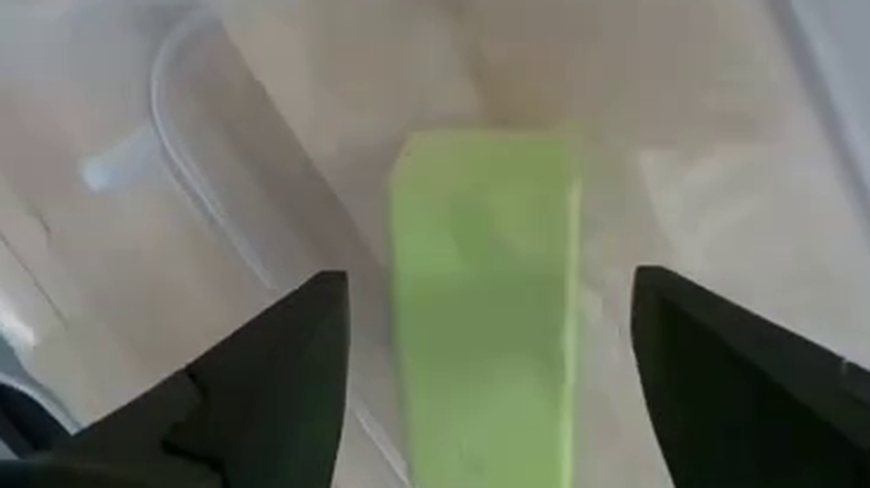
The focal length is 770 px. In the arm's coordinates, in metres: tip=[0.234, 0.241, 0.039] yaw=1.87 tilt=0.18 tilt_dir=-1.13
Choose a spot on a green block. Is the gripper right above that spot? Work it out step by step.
Green block: pixel (482, 320)
Where the gripper would land: (510, 251)
Error right in the image ≈ -0.004 m
Error up in the image ≈ -0.013 m
Image right, in the arm's axes = (cos(yaw), sin(yaw)) = (cos(1.87), sin(1.87)) = (-0.295, 0.956)
Image up, in the arm's axes = (-sin(yaw), cos(yaw)) = (-0.956, -0.295)
Move = error right × image right + error up × image up = -0.004 × (-0.295, 0.956) + (-0.013) × (-0.956, -0.295) = (0.014, 0.000) m
Target = tip + move = (0.234, 0.241) + (0.014, 0.000) = (0.248, 0.241) m
Length of the move = √(0.014² + 0.000²) = 0.014 m
Lined up (within 0.02 m)? 0.014 < 0.02, so yes
